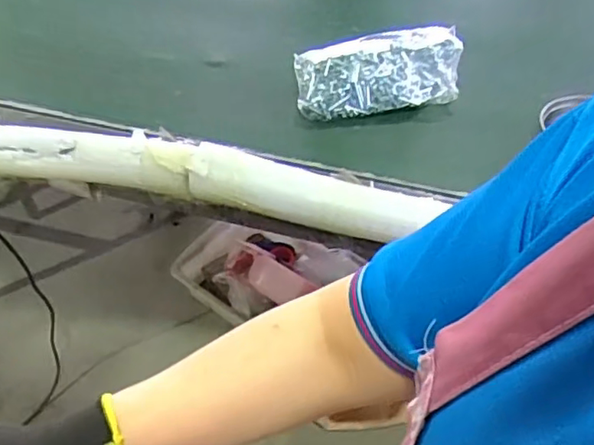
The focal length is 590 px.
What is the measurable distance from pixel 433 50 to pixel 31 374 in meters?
1.450

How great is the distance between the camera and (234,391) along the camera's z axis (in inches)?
14.64

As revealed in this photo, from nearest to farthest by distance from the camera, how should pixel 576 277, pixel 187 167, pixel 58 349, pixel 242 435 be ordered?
pixel 576 277, pixel 242 435, pixel 187 167, pixel 58 349

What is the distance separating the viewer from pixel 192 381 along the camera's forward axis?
373mm

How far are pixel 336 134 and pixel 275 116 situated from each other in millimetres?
198

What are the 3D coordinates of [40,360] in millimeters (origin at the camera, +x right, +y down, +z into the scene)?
(-748, 403, 1732)

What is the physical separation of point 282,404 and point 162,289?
1.747m

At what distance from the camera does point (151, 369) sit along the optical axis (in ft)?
5.490

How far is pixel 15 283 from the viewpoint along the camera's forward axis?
1.862m

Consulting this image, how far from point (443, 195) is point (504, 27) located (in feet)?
2.140

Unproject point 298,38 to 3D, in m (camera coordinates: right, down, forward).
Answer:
(0.004, -0.365, 1.176)

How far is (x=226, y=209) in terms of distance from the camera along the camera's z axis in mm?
898

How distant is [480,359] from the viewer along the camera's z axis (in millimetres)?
245

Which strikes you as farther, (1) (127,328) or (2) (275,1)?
(1) (127,328)

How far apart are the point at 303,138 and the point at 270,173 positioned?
11.4 cm

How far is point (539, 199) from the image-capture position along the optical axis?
26.7cm

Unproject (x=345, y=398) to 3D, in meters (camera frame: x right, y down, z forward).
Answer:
(0.032, 0.114, 0.382)

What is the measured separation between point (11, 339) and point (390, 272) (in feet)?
5.297

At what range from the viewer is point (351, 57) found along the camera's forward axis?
0.977 metres

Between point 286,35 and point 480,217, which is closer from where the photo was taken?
point 480,217

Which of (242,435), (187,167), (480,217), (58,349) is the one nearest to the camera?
(480,217)

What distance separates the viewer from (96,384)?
1558 mm

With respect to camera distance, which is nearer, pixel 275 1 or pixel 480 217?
pixel 480 217
